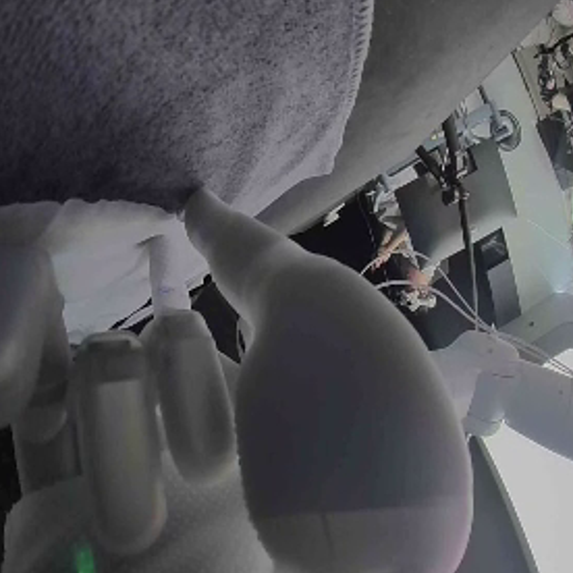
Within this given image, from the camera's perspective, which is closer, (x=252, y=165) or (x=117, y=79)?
(x=117, y=79)

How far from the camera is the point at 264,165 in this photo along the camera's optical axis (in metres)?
0.134

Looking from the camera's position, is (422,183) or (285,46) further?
(422,183)

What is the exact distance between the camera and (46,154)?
41mm

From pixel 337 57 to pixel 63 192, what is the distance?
0.085 meters

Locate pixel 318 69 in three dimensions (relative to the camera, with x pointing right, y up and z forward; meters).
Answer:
(0.012, 0.054, 0.079)

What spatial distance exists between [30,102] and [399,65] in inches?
5.49

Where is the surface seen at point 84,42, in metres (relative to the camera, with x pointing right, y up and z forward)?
(-0.029, 0.031, 0.029)

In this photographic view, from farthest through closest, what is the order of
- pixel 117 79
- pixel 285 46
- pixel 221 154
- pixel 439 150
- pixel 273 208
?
1. pixel 439 150
2. pixel 273 208
3. pixel 221 154
4. pixel 285 46
5. pixel 117 79

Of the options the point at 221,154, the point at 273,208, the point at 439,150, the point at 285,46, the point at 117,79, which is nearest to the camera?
the point at 117,79

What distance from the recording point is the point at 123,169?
0.067 m

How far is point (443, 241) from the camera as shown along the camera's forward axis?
3.673 feet

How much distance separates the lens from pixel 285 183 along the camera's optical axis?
0.188 metres

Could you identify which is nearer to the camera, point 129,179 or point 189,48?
point 189,48

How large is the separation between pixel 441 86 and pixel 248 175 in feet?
0.512

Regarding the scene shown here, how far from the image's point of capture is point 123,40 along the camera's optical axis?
0.112 feet

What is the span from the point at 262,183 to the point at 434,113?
213 millimetres

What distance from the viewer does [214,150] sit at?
0.092 meters

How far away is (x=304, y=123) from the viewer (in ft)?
0.370

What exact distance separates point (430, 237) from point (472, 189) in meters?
0.246

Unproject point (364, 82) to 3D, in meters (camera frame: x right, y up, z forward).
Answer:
(0.037, 0.073, 0.113)

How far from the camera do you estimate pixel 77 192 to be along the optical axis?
0.060 metres

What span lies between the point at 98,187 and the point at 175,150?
2.5 cm
